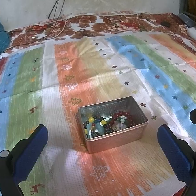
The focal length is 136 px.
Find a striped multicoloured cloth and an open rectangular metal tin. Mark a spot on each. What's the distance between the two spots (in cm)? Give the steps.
Striped multicoloured cloth: at (34, 86), depth ≈ 45.1 cm
Open rectangular metal tin: at (117, 139), depth ≈ 27.8 cm
Offset across the image ≈ 30.6 cm
Depth offset = 45.1 - 27.8 = 17.3 cm
Straight-line distance = √(offset across the image² + depth offset²) = √(30.6² + 17.3²) = 35.2 cm
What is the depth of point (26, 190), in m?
0.191
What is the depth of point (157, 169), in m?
0.238
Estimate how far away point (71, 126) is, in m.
0.336
